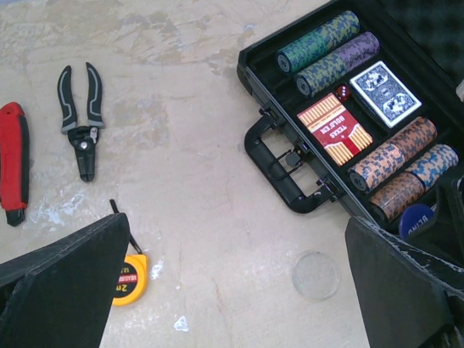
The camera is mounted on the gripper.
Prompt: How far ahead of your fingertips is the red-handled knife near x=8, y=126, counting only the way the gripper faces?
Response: 265 millimetres in the pointing direction.

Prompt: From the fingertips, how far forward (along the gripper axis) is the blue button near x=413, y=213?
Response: Around 119 millimetres to go.

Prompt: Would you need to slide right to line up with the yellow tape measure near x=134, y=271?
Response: No.

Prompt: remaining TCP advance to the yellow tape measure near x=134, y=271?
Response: Estimated 109 millimetres.

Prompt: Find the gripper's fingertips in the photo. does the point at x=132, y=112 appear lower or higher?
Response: The point at x=132, y=112 is higher in the photo.

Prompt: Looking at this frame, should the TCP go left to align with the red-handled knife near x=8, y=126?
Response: Yes.

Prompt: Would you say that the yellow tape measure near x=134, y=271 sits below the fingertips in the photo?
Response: Yes.

